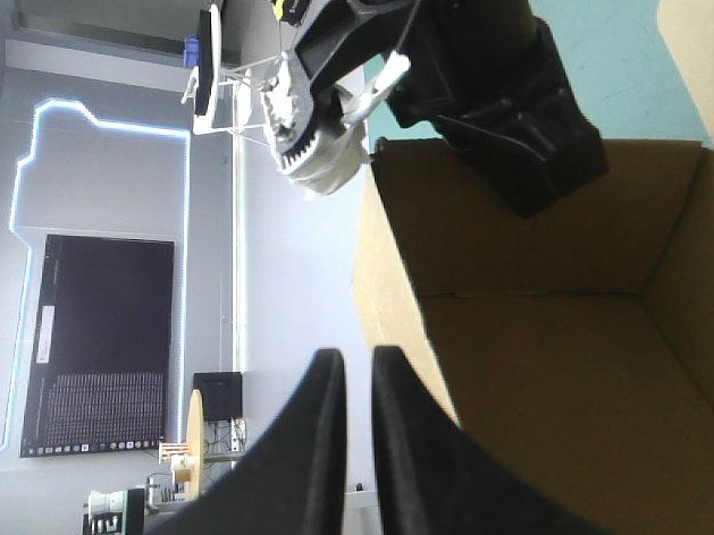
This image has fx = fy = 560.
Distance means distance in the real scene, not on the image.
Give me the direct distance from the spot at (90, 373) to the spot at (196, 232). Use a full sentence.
A string stretched from the spot at (90, 373) to the spot at (196, 232) would measure 1.00 metres.

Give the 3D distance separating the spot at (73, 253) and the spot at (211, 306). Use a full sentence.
The 3D distance between the spot at (73, 253) and the spot at (211, 306) comes to 0.84 metres.

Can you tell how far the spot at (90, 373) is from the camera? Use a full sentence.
The spot at (90, 373) lies at roughly 3.13 metres from the camera.

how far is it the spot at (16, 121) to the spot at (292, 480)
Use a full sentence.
The actual distance between the spot at (16, 121) and the spot at (292, 480) is close to 3.97 metres.

